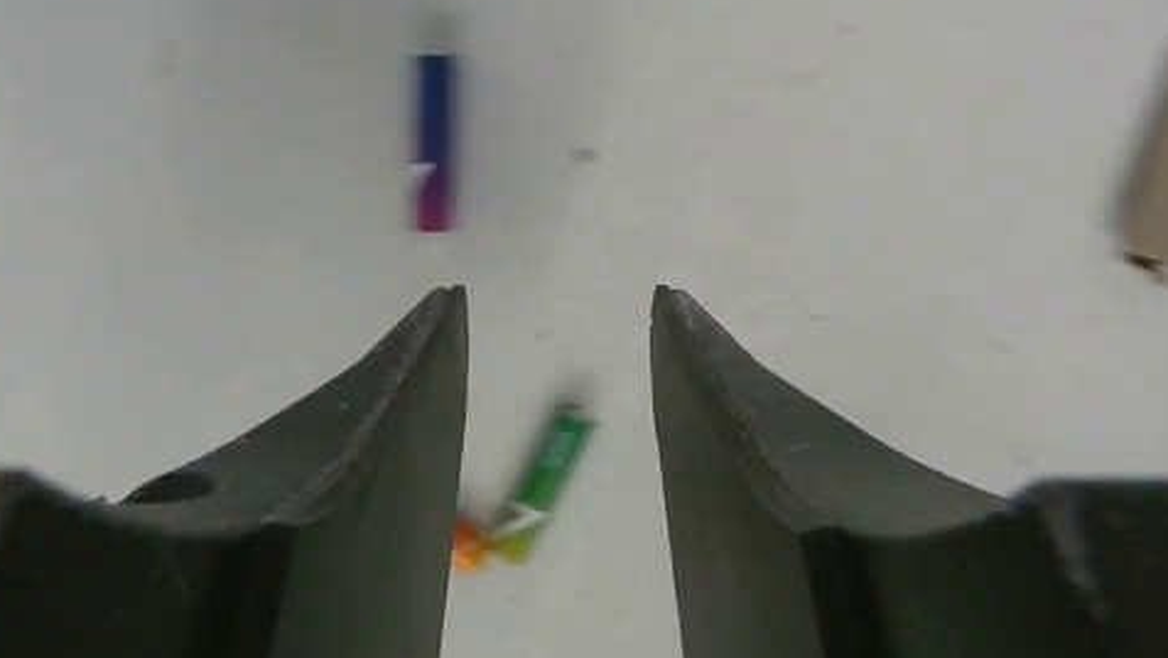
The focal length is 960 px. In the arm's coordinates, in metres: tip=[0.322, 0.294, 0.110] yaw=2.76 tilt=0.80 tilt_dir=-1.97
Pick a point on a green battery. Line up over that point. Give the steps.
Green battery: pixel (568, 428)
Spot straight below the gripper: (559, 235)
Error right in the image ≈ 0.001 m
Error up in the image ≈ -0.049 m
Image right, in the arm's axes = (cos(yaw), sin(yaw)) = (cos(2.76), sin(2.76)) = (-0.928, 0.372)
Image up, in the arm's axes = (-sin(yaw), cos(yaw)) = (-0.372, -0.928)
Move = error right · image right + error up · image up = 0.001 · (-0.928, 0.372) + (-0.049) · (-0.372, -0.928) = (0.017, 0.046) m
Target = tip + move = (0.322, 0.294) + (0.017, 0.046) = (0.339, 0.340) m
Distance to move = √(0.017² + 0.046²) = 0.049 m
Lined up to begin with (within 0.02 m)? 0.049 ≥ 0.02, so no
